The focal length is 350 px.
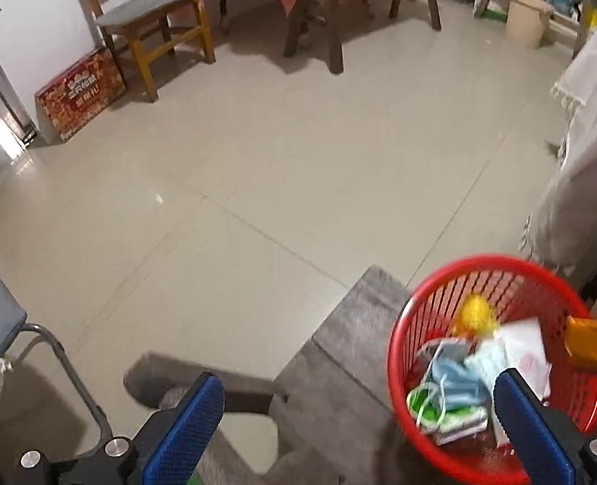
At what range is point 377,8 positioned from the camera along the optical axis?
67.88 inches

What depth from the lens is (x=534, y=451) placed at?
6.3cm

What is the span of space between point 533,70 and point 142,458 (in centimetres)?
189.0

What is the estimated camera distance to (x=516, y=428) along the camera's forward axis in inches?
2.99

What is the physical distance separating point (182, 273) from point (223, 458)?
70.7cm

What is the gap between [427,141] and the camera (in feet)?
3.29

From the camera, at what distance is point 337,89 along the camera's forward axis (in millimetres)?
1210

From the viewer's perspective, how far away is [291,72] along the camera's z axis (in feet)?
4.33

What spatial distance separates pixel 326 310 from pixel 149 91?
1.23m

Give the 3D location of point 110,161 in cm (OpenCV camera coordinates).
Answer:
(-72.2, -31.6, 116.8)

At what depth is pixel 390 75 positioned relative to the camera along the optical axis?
4.079ft

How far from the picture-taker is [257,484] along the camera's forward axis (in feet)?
0.56

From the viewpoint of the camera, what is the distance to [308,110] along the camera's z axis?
1147 mm

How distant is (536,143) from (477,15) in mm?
1353

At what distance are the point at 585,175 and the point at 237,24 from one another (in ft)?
6.72

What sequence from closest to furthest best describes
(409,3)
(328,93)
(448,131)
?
1. (448,131)
2. (328,93)
3. (409,3)

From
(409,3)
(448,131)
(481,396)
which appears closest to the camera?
(481,396)

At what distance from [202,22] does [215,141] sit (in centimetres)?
69.6

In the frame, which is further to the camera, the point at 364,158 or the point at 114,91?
the point at 114,91

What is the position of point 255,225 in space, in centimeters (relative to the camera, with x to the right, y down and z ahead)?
(-10.9, -4.3, 88.8)

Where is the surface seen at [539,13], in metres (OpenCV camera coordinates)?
(1.184, -1.295, 1.233)

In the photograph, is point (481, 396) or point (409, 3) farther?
point (409, 3)

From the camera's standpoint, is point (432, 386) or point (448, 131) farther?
point (448, 131)
